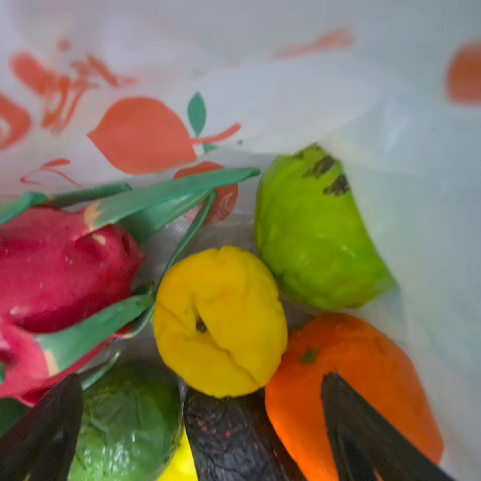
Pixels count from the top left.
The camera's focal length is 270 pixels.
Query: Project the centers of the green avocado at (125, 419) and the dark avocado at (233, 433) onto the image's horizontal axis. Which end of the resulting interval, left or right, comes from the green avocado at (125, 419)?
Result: Left
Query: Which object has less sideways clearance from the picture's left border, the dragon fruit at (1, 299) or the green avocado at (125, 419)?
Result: The dragon fruit
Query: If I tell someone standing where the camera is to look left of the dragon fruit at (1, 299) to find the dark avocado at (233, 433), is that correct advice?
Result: No
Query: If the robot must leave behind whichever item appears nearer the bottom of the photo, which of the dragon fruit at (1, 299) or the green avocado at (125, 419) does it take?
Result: The dragon fruit
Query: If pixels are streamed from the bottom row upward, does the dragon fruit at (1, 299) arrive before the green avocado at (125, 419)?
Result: No
